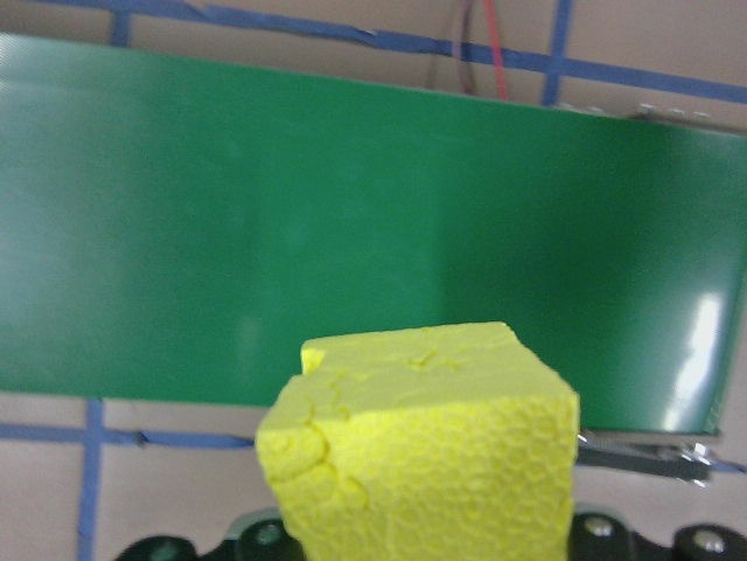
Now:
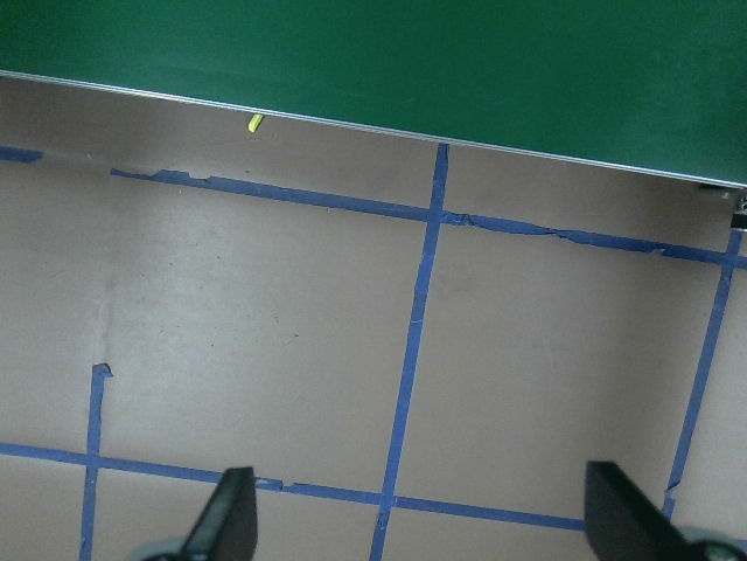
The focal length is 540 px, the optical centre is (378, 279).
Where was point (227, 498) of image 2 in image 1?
on the gripper
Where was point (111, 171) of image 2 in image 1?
out of view
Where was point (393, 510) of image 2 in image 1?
out of view
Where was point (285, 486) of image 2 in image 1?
out of view
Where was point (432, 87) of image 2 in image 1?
out of view
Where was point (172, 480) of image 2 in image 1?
out of view
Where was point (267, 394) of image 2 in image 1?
out of view
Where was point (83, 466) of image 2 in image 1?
out of view
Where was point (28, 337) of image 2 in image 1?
out of view
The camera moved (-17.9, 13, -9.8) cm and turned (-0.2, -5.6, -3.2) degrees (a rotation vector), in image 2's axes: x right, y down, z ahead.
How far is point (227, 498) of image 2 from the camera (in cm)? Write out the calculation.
Match in image 1: it moves with the camera, so can't triangulate
Estimated depth ≈ 12.7 cm
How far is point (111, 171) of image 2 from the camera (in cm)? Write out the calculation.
Match in image 1: out of view, so can't triangulate
Estimated depth ≈ 41.6 cm
